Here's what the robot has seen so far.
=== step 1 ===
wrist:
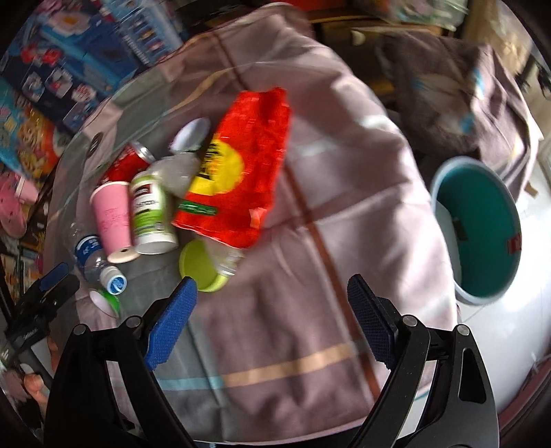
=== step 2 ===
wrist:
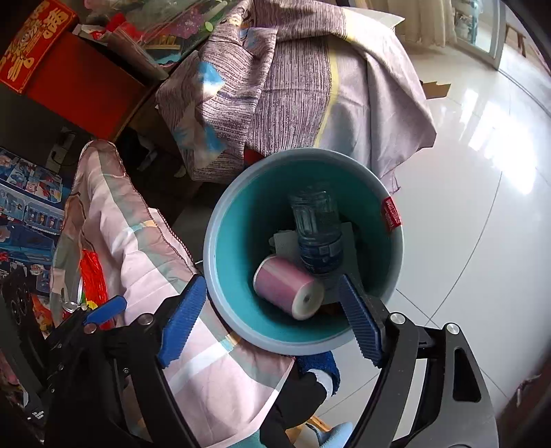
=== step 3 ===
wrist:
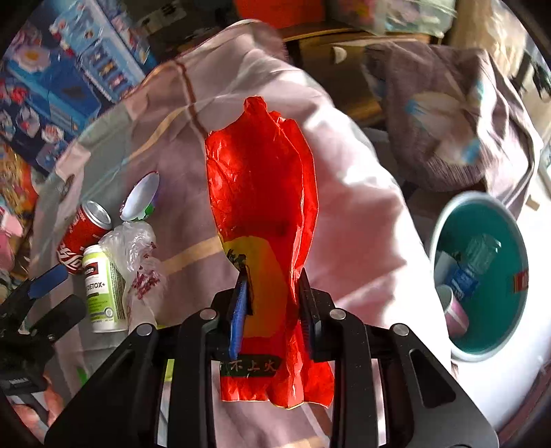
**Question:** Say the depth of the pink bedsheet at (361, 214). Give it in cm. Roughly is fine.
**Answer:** 15 cm

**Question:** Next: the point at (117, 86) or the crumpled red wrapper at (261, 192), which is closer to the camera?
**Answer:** the crumpled red wrapper at (261, 192)

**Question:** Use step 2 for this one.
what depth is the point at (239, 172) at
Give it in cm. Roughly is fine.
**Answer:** 29 cm

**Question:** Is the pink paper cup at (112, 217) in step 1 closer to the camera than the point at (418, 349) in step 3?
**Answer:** nope

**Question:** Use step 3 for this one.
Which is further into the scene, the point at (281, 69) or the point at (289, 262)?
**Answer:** the point at (281, 69)

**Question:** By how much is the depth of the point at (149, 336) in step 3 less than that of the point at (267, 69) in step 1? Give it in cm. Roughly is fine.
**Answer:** 18 cm

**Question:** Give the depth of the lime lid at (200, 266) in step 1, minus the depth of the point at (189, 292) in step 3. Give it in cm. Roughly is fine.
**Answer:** 3 cm

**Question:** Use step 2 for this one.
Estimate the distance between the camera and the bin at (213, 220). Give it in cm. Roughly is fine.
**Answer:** 27 cm

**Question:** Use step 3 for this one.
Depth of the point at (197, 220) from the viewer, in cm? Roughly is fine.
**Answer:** 20 cm

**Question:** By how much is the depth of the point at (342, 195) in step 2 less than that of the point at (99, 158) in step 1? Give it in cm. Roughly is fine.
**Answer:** 9 cm

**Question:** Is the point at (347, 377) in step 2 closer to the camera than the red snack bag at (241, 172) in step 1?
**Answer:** nope

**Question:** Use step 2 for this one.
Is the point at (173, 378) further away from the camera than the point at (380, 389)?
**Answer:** yep

